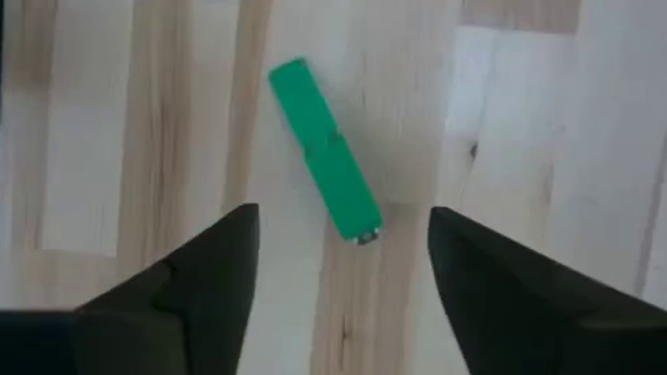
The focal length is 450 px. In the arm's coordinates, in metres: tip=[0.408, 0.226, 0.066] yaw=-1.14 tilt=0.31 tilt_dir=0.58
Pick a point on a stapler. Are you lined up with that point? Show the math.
Stapler: pixel (325, 167)
Where the gripper would land: (339, 188)
Offset right in the image ≈ -0.006 m
Offset up in the image ≈ 0.007 m
Image right, in the arm's axes = (cos(yaw), sin(yaw)) = (cos(-1.14), sin(-1.14)) = (0.418, -0.909)
Image up, in the arm's axes = (-sin(yaw), cos(yaw)) = (0.909, 0.418)
Move = offset right * image right + offset up * image up = -0.006 * (0.418, -0.909) + 0.007 * (0.909, 0.418) = (0.004, 0.008) m
Goal = tip + move = (0.408, 0.226) + (0.004, 0.008) = (0.412, 0.234) m
Distance to move = sqrt(0.004^2 + 0.008^2) = 0.009 m
Lined up (within 0.02 m)? 0.009 < 0.02, so yes
